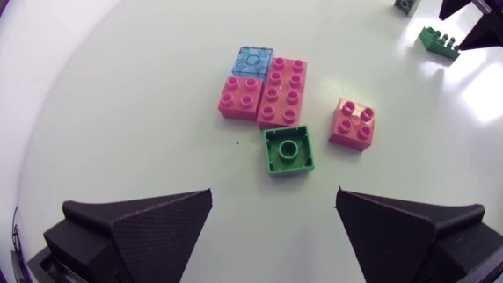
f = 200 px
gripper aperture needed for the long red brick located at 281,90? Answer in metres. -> 0.030
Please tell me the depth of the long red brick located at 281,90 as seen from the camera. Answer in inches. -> 6.0
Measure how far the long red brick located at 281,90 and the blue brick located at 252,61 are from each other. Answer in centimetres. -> 4.2
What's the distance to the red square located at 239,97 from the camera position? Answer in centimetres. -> 15.4
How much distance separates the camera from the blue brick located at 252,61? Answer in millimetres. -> 166
